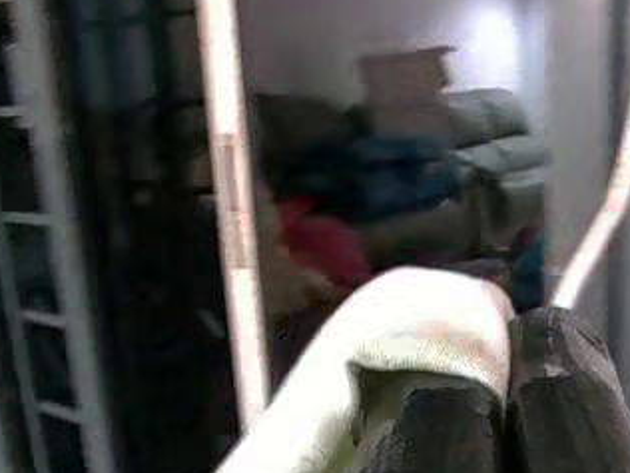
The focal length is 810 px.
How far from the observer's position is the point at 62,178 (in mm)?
974

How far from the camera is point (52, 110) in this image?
3.218ft

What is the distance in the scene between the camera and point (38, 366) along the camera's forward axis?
1122 millimetres

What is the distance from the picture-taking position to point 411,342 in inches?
3.04

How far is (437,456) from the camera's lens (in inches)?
2.48

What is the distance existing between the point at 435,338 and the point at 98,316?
3.161 feet

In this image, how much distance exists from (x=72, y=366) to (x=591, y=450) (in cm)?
100.9

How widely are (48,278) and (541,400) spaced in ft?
3.381

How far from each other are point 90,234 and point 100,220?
0.023 m

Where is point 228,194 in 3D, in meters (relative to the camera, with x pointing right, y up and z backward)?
(-0.097, 0.047, -0.959)

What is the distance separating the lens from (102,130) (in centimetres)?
99.4

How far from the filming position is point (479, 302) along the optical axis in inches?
3.21

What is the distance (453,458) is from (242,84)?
0.899 meters

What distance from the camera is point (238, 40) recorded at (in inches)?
36.65

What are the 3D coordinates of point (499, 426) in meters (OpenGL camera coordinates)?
(0.016, -0.017, -0.069)

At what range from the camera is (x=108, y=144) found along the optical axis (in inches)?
39.30

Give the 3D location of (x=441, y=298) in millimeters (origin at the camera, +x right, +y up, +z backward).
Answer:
(13, -6, -81)
